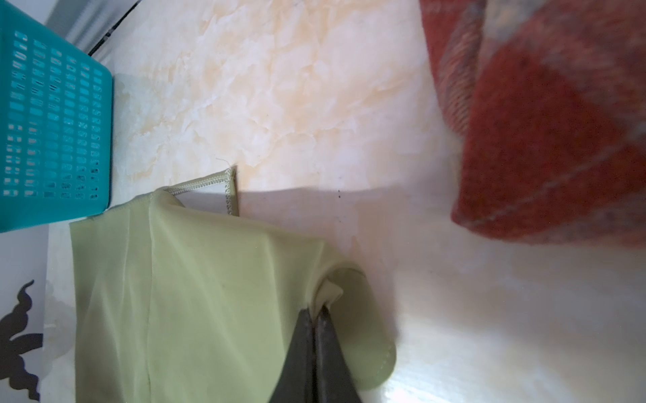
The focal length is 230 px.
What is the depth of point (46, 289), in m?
0.46
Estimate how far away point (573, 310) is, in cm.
8.6
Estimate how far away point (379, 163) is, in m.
0.13
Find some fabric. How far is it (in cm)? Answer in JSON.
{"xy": [537, 66], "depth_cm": 6.0}
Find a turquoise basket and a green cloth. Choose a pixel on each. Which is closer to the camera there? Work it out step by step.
Turquoise basket: pixel (55, 84), depth: about 26.4 cm
Green cloth: pixel (196, 286), depth: about 18.5 cm
Compare the depths: 18.5 < 26.4
Answer: green cloth
